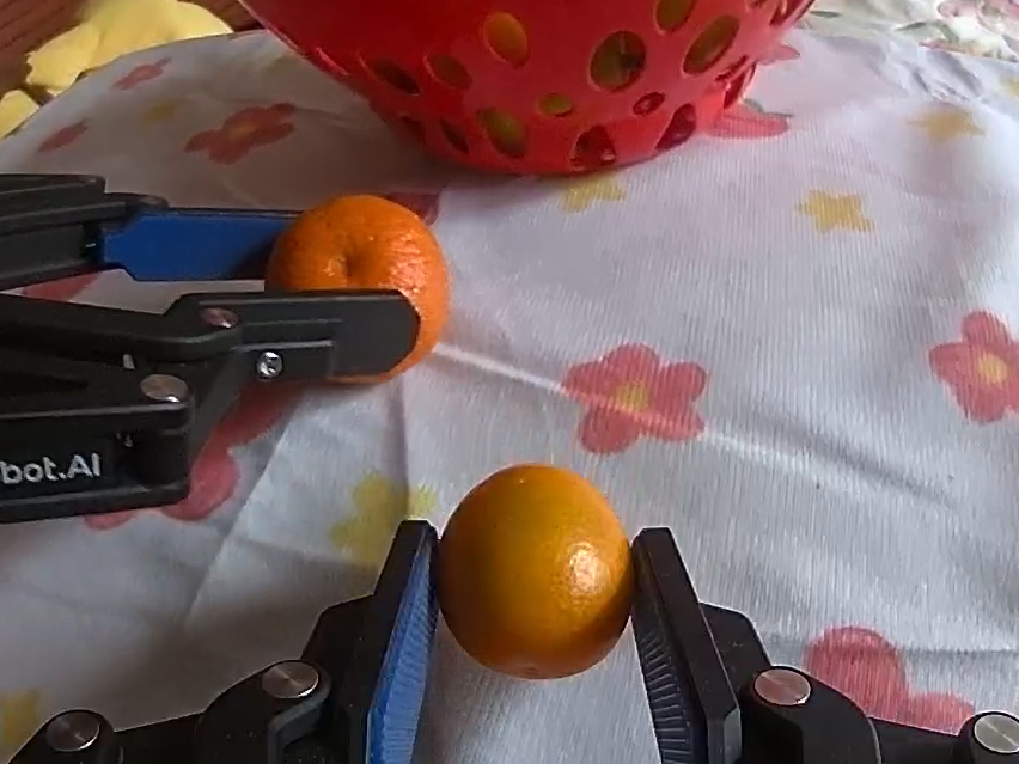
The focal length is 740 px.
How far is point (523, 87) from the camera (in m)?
0.187
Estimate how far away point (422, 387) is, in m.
0.182
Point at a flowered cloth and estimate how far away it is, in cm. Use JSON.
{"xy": [959, 393], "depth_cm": 15.7}
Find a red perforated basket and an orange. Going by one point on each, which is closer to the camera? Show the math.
Red perforated basket: at (567, 59), depth ≈ 17.4 cm
Orange: at (535, 555), depth ≈ 10.3 cm
Depths: 10.3 < 17.4
Closer: orange
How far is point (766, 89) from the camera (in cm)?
27.2
